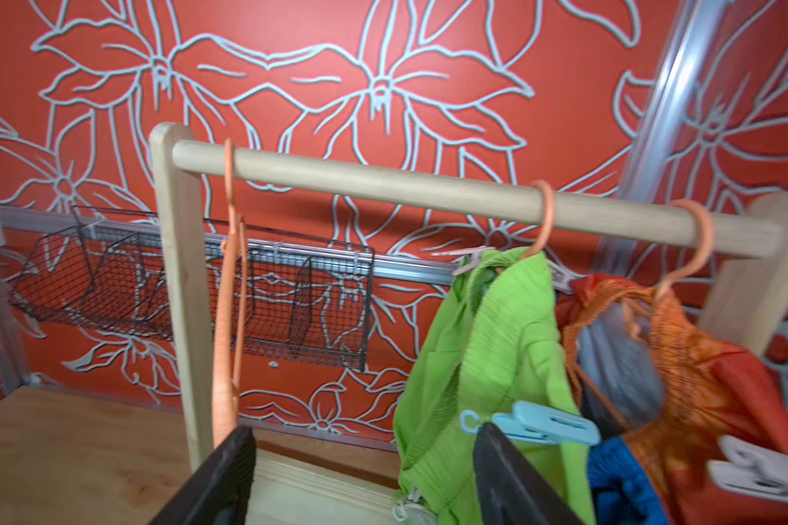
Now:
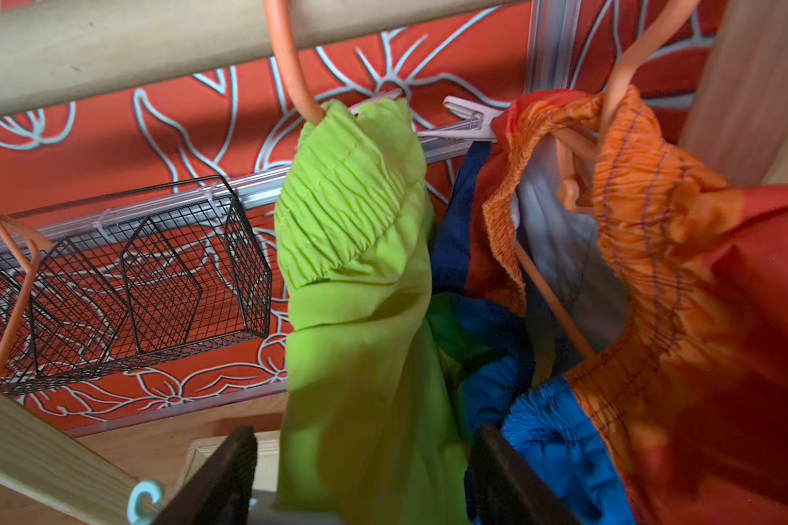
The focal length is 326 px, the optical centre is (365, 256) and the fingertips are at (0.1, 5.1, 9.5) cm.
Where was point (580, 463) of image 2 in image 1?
[632, 489]
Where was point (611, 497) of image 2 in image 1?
[652, 506]
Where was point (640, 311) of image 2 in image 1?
[670, 397]
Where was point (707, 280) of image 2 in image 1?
[707, 378]
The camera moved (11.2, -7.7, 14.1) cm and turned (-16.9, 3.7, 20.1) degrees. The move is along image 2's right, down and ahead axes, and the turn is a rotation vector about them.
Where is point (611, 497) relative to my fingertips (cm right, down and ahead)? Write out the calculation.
In image 1: (652, 506)
Lens distortion: small
Corrected for the turn = (652, 506) rotated by (16.9, -3.7, -20.1) degrees = (629, 286)
Shift in y = 286 - 497 = -211 px
Pixels from centre = 286 - 256 = 30 px
Depth = (focal length * move down - pixels from centre * move ahead) / shift = (326 * (-7.7) - 30 * 14.1) / (-211) = (-2510.2 - 423) / (-211) = -2933.2 / (-211) = 13.9 cm
Right of the camera ≈ 10.5 cm
Down from the camera ≈ 9.6 cm
Offset = (right, down, depth) - fingertips = (10.5, 9.6, 13.9) - (0.1, 5.1, 9.5) = (10.4, 4.5, 4.4) cm
Would the fingertips close on that exact spot? no
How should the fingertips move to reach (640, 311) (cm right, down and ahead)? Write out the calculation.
In image 1: (670, 397)
Lens distortion: small, but non-square pixels can throw off triangulation
Estimated depth ≈ 13.1 cm
Right of the camera = (x - centre x) * depth / focal length = (640 - 365) * 13.1 / 326 = 11.1 cm
Down from the camera = (y - centre y) * depth / focal length = (311 - 256) * 13.1 / 326 = 2.2 cm
Offset = (right, down, depth) - fingertips = (11.1, 2.2, 13.1) - (0.1, 5.1, 9.5) = (11.0, -2.9, 3.6) cm
Would the fingertips close on that exact spot? no
